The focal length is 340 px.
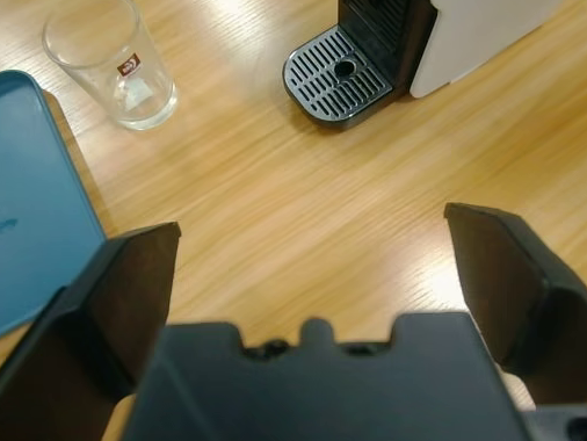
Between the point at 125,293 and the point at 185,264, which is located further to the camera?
the point at 185,264

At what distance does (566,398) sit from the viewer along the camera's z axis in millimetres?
66

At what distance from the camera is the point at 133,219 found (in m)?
0.31

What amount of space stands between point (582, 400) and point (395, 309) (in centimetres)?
21.8

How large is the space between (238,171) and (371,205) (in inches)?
4.89

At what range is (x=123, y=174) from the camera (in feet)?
1.06

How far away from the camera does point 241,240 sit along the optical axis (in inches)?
11.81

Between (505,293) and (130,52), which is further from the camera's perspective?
(130,52)

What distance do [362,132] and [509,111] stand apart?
14.1cm

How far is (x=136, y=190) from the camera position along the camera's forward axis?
31.9 centimetres

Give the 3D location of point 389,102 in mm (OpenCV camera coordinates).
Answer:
(88, -107, 321)

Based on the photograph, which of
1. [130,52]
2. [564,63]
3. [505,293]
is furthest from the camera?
[564,63]

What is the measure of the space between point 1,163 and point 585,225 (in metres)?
0.53

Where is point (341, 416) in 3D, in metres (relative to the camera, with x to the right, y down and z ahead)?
(0.006, 0.025, 0.043)

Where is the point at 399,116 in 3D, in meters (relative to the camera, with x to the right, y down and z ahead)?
(0.100, -0.097, 0.328)

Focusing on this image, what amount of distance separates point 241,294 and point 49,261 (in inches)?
6.65

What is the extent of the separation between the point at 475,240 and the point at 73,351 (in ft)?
0.34

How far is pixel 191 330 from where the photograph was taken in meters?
0.06

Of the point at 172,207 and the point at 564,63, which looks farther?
the point at 564,63

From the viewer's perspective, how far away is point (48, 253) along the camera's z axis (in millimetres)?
305

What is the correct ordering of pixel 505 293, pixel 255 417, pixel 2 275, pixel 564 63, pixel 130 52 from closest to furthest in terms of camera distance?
1. pixel 255 417
2. pixel 505 293
3. pixel 130 52
4. pixel 2 275
5. pixel 564 63

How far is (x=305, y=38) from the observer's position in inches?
14.13

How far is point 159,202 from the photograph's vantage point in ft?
1.03
